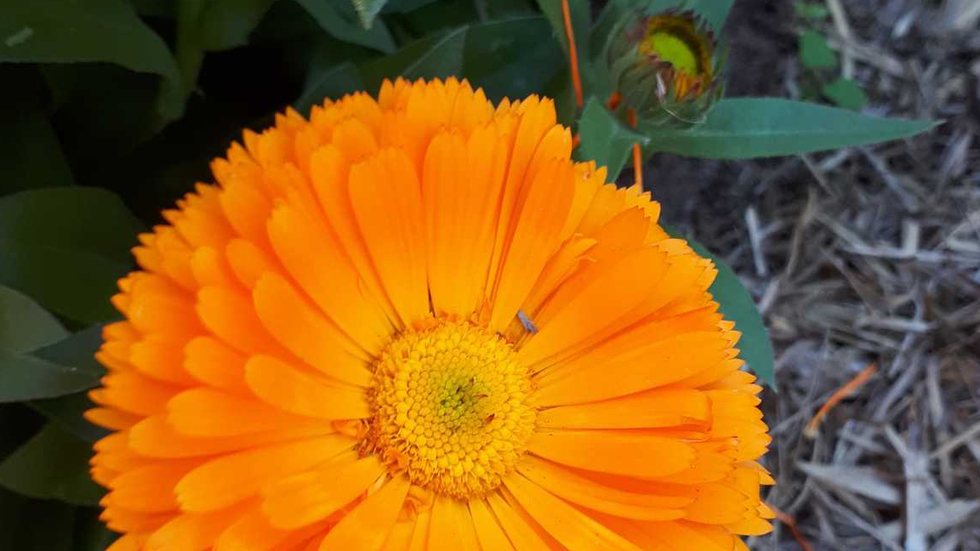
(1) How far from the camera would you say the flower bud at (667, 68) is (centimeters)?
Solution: around 15.7cm
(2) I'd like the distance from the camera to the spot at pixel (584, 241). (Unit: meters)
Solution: around 0.144m
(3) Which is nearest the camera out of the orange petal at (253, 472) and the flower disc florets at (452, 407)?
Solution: the orange petal
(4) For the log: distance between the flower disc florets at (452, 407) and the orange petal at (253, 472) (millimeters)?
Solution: around 31mm
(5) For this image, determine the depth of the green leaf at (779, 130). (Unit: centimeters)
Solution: around 16.9cm
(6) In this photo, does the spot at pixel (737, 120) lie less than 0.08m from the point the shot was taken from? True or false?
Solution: false
